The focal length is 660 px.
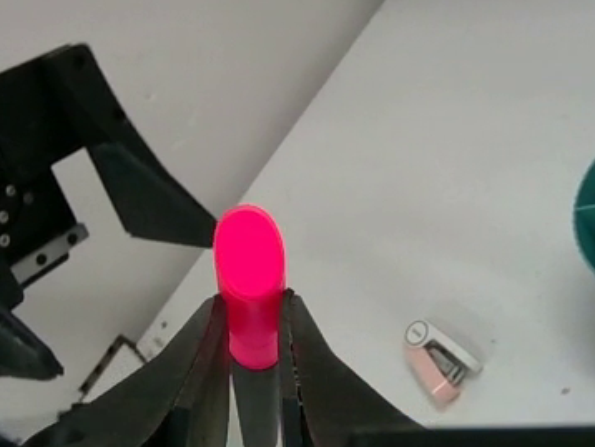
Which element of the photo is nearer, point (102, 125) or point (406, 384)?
point (102, 125)

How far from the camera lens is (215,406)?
0.109 m

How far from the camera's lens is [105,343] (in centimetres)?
86.8

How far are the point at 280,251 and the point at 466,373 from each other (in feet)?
1.249

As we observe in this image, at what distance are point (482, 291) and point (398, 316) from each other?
8.0 centimetres

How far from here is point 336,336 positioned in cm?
60.8

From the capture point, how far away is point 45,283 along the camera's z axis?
80.9 cm

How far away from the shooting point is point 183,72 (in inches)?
33.00

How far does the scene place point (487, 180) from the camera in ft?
1.942

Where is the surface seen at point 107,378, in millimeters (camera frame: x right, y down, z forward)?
(-246, 200, 841)

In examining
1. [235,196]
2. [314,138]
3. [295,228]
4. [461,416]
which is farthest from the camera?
[235,196]

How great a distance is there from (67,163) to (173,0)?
242mm

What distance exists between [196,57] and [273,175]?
18.1 cm

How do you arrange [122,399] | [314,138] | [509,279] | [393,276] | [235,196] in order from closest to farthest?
[122,399]
[509,279]
[393,276]
[314,138]
[235,196]

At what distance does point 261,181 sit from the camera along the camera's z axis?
33.88 inches

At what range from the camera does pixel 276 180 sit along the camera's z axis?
2.758ft

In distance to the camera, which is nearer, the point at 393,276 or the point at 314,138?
the point at 393,276

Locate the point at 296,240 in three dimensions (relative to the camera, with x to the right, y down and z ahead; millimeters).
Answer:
(-1, 19, 735)

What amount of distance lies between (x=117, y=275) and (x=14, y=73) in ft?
1.891

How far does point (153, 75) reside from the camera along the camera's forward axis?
2.693 ft

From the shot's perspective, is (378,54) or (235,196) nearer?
(378,54)

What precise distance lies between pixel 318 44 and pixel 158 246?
358 millimetres

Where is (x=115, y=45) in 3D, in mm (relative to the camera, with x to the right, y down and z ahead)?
(-221, -216, 791)
